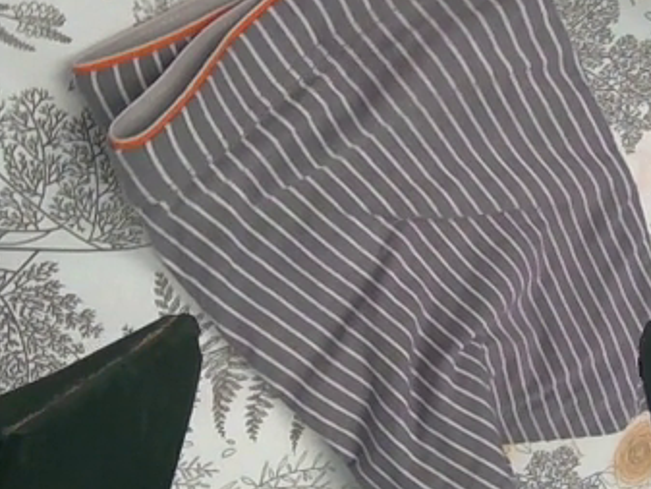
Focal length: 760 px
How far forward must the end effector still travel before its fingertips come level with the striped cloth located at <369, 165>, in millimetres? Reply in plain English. The forward offset of the striped cloth located at <369, 165> from the gripper's fingertips along the gripper's axis is 109 mm.
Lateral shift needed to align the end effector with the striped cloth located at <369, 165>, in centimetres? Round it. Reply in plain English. Compared with the fingertips, the striped cloth located at <369, 165> sits off to the side by 2 cm left.
